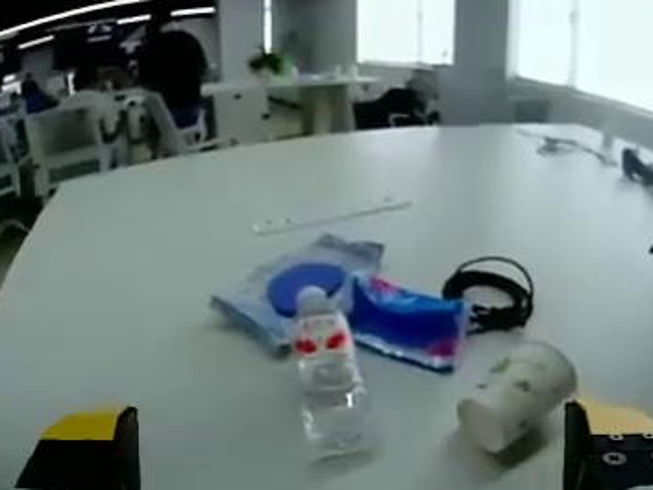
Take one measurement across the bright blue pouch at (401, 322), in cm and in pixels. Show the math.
Actual span ≈ 12.1 cm
Opposite edges: (351, 309), (464, 339)
Span in the image = √((464 − 351)² + (339 − 309)²) = 117 px
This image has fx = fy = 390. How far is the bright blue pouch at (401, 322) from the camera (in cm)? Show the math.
Distance = focal length × actual span / span in the image = 390 × 12.1 / 117 = 40.3 cm
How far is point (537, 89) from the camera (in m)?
2.432
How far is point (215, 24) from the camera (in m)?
4.966
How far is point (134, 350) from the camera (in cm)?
36.5
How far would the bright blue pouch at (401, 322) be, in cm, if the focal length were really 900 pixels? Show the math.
Distance = focal length × actual span / span in the image = 900 × 12.1 / 117 = 93.1 cm
